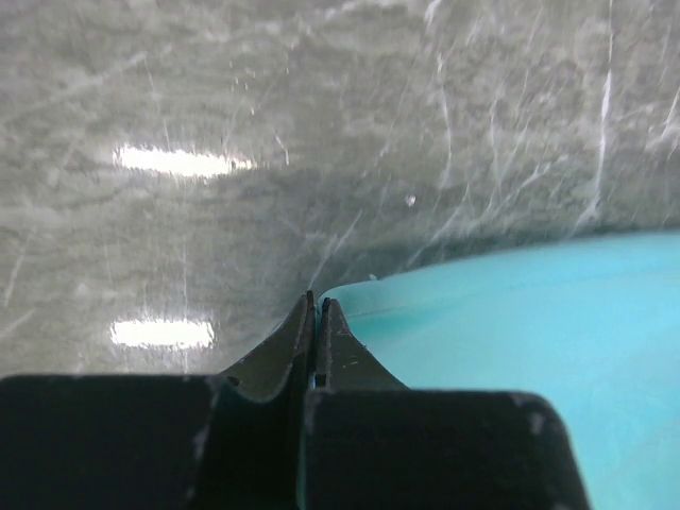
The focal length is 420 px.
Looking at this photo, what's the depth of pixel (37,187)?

The camera is 224 mm from pixel (37,187).

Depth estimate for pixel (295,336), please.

The camera is 105 mm from pixel (295,336).

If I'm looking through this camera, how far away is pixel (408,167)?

That's 269 mm.

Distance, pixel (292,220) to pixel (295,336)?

I'd say 160 mm.

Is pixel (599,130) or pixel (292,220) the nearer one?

Pixel (292,220) is nearer the lens.

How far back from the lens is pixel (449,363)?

About 266 mm.

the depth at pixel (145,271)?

243 mm.

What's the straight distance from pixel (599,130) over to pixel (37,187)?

roughly 363 mm

